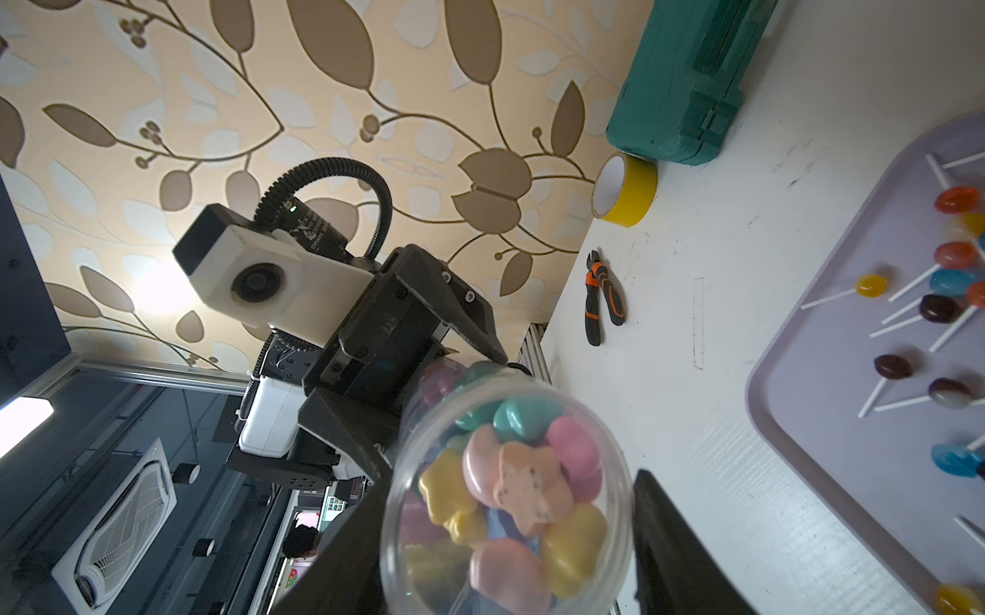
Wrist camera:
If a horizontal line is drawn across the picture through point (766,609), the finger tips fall above it.
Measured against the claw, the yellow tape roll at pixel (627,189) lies right.
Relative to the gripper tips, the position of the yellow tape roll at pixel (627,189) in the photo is higher.
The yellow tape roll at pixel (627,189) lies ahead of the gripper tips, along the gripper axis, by 40 cm.
